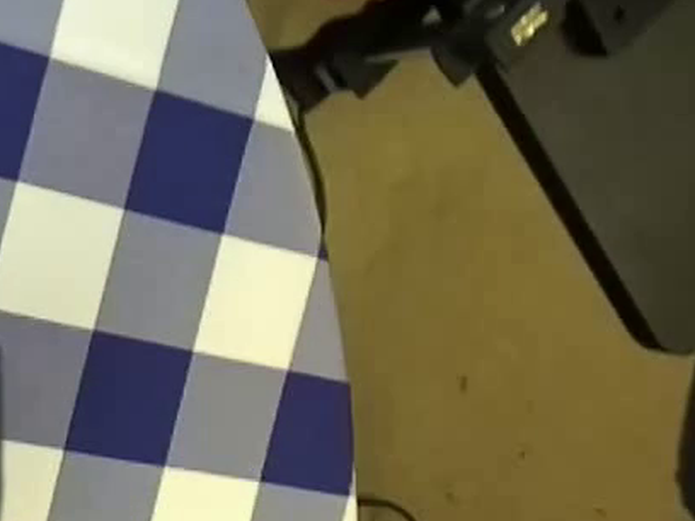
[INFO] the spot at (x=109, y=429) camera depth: 42.5 centimetres
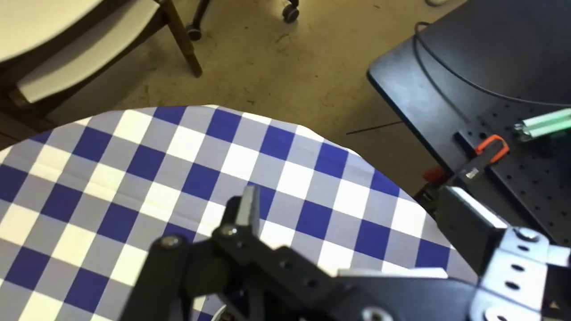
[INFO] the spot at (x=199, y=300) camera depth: 41.1 centimetres
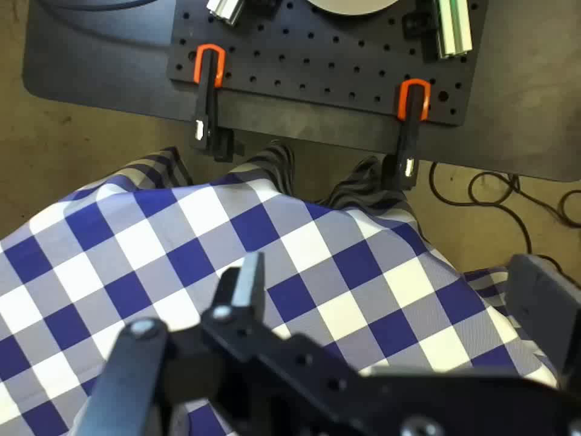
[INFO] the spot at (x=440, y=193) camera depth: 130.1 centimetres
